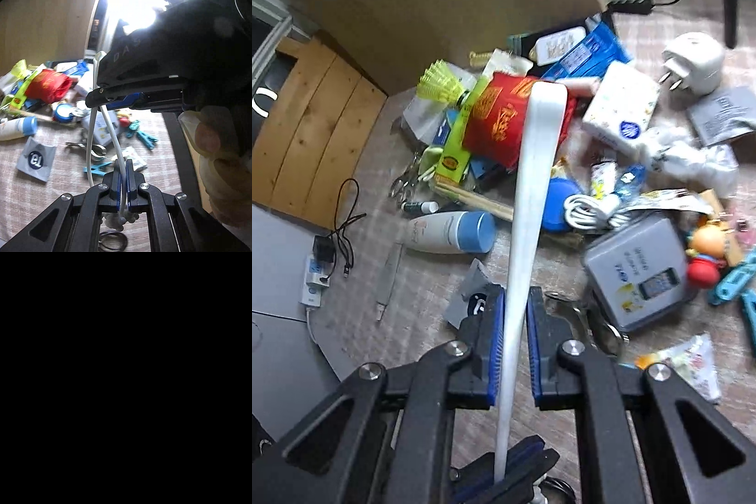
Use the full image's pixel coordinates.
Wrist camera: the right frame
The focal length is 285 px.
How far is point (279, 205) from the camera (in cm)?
47.3
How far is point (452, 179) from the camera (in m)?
0.338
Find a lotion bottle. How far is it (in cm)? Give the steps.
Pixel: (452, 233)
Endpoints: (448, 212), (449, 255)
Size in pixels = √((449 − 448)² + (255 − 212)²) = 43 px
True size ≈ 4.7 cm
Distance from the camera = focal length × true size ÷ size in pixels = 285 × 4.7 ÷ 43 = 31.2 cm
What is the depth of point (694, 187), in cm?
19.6
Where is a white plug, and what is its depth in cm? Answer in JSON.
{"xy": [693, 65], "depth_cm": 17.7}
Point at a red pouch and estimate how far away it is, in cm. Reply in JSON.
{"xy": [500, 119], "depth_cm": 26.4}
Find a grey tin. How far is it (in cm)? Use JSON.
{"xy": [641, 269], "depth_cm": 17.1}
